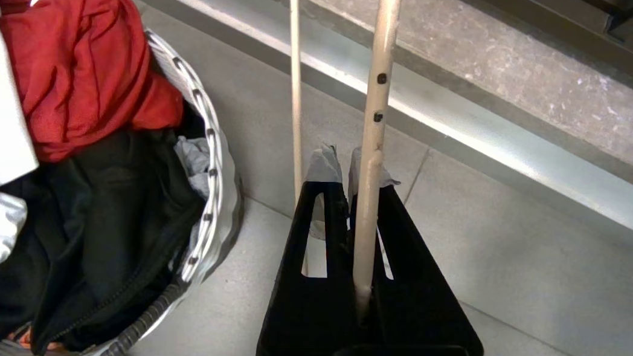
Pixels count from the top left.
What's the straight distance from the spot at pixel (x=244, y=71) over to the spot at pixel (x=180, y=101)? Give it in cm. They're about 31.3cm apart.
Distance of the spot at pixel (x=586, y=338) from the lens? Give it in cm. I'd say 71.3cm.
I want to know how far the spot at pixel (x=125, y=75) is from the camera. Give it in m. It's roughly 0.357m from the lens.
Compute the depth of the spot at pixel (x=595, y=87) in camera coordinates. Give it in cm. Looks like 47.5cm.
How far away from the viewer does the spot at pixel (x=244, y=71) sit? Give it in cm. About 73.4cm from the camera.
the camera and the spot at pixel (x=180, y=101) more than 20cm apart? yes
